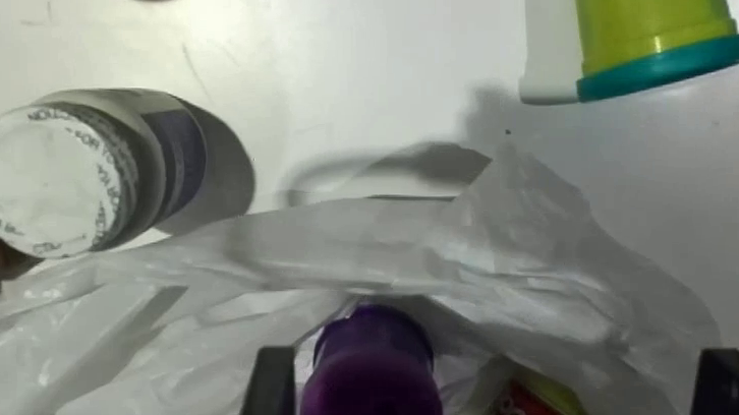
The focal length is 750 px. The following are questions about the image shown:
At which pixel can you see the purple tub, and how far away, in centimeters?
[370, 409], 22.5 centimeters

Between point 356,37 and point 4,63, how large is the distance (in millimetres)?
126

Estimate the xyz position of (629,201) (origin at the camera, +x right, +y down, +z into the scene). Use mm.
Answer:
(94, -2, 272)

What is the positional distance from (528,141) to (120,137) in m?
0.142

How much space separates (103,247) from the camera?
7.87 inches

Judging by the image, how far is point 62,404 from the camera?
0.237m

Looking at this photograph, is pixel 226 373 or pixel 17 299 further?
pixel 226 373

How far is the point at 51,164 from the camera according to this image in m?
0.189

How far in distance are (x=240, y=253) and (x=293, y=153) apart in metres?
0.064

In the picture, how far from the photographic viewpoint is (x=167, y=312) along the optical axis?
0.771ft

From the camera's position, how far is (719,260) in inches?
10.83

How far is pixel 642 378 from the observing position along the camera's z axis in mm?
217

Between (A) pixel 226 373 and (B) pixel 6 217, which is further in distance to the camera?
(A) pixel 226 373

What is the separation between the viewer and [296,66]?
0.879 ft

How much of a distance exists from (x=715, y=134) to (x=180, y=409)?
8.28 inches

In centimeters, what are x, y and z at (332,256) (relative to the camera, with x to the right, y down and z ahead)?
(-1.1, 1.4, 21.6)

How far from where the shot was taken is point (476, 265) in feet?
0.694

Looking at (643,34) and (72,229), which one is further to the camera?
(643,34)
